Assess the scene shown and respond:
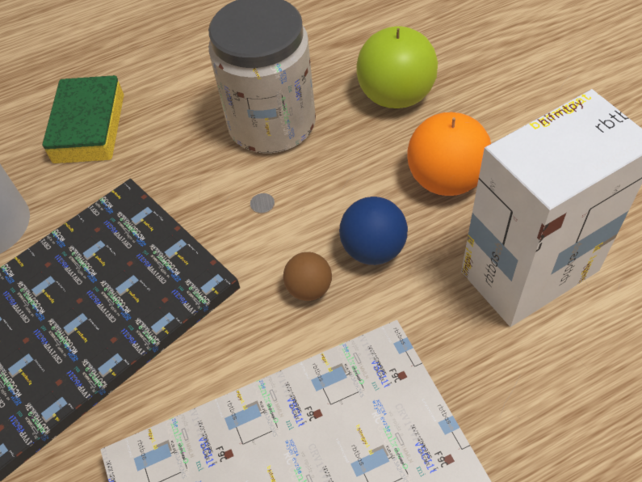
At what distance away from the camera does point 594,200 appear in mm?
464

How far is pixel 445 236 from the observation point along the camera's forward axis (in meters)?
0.613

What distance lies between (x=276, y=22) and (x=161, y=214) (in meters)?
0.195

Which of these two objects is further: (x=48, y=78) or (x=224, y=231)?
(x=48, y=78)

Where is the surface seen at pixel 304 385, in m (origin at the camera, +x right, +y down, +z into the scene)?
(-0.012, 0.106, 0.519)

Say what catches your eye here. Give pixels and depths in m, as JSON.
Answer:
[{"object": "jar", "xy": [263, 73], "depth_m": 0.594}, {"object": "sponge", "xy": [84, 120], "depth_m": 0.684}, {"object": "box", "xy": [551, 204], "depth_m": 0.435}, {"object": "ball", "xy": [307, 276], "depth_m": 0.556}]

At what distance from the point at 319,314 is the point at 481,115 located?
26.8cm

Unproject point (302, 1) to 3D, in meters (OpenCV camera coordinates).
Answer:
(-0.021, -0.275, 0.810)

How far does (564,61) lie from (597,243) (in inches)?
10.82

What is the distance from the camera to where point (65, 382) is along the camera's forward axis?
54.2cm

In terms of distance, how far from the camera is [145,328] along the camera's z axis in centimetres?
56.4

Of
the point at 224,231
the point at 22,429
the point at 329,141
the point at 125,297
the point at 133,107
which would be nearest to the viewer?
the point at 22,429

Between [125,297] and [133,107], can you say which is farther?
[133,107]

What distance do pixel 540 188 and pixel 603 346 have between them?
0.175 metres

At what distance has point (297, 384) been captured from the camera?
0.519 m

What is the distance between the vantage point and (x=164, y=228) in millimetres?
620

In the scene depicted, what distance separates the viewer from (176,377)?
55.4 cm

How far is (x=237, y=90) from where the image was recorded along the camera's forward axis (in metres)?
0.613
